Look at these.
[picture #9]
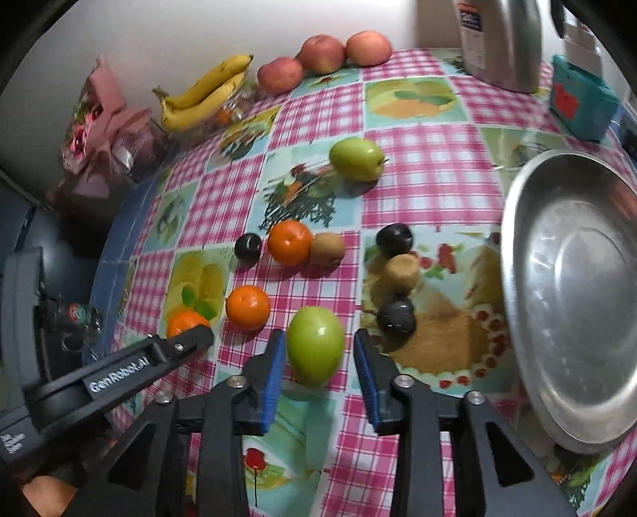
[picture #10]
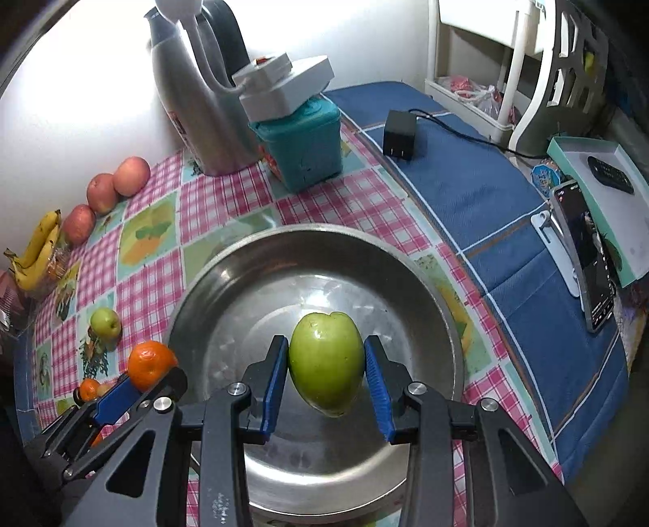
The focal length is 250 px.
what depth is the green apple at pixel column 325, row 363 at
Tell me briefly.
I'd say 10.5 cm.
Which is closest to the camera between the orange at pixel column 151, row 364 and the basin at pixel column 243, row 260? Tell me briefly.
The orange, I think.
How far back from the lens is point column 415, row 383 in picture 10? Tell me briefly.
Estimated at 7.9 cm.
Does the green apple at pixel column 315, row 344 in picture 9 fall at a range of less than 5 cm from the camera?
nope
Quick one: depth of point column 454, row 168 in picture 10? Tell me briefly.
Maybe 25.4 cm.
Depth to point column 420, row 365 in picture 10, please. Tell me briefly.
Estimated at 16.7 cm.
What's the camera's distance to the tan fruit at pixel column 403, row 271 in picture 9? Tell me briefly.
I'd estimate 14.3 cm.
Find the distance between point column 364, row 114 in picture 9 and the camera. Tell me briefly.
Its depth is about 23.1 cm.
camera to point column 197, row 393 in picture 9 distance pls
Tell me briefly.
19.6 cm or so.
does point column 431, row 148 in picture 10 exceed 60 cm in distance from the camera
nope
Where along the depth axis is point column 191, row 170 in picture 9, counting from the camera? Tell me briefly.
The depth is 34.3 cm.
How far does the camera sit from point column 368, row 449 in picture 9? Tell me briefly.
Depth: 12.9 cm.
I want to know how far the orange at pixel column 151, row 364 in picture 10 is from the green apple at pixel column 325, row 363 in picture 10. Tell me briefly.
Close to 11.5 cm.
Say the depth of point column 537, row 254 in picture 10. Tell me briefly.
Its depth is about 19.5 cm.
